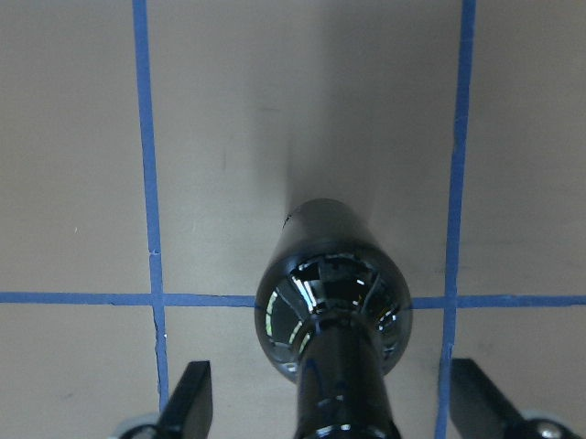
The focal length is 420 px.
Operator: ok so pixel 403,409 and pixel 377,58, which one is further away from the camera in this shot
Robot: Pixel 403,409.
Operator: need distance pixel 527,148 to pixel 507,165
(in mm)
Robot: 19 mm.
Operator: In the actual world, pixel 298,325 is how far from pixel 377,58 (mm)?
Robot: 223 mm.
Operator: Say which is more distant from the camera: pixel 298,325 or pixel 433,332.
Robot: Pixel 433,332.
Operator: Estimate depth: pixel 507,165. (in mm)
Robot: 327 mm.
Operator: Roughly how far is pixel 433,332 from pixel 487,320 in the actual scene (mm)?
Robot: 45 mm.
